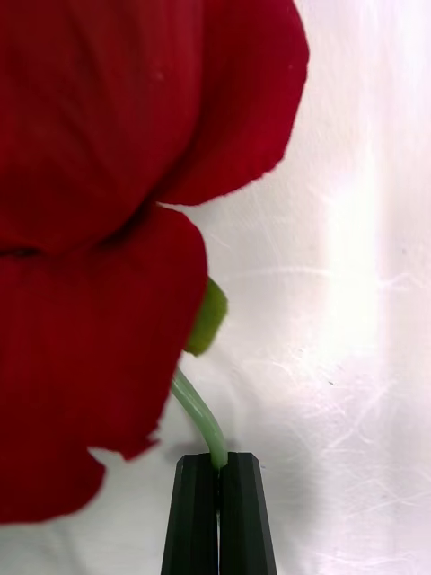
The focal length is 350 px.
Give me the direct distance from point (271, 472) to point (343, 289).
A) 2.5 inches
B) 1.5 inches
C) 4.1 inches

A

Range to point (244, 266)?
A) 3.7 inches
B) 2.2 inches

A

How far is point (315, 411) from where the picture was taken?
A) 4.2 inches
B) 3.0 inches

A

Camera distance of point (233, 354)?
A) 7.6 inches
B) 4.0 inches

B

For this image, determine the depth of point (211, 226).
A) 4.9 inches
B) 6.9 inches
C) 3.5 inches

C

